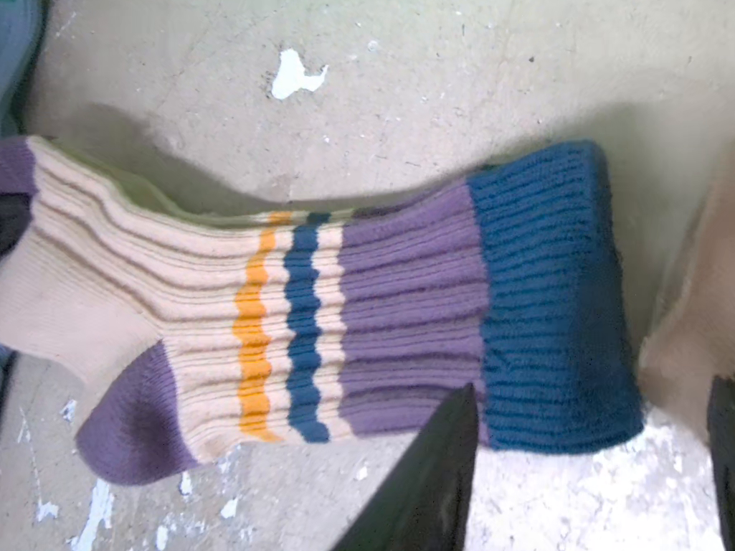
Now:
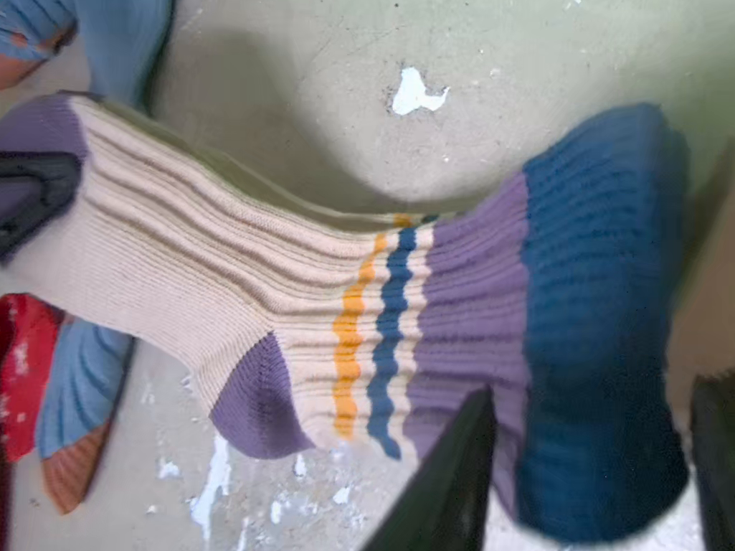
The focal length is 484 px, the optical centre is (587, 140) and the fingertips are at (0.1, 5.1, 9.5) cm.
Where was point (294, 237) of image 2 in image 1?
[170, 242]
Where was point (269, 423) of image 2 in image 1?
[144, 440]
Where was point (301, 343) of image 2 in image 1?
[194, 348]
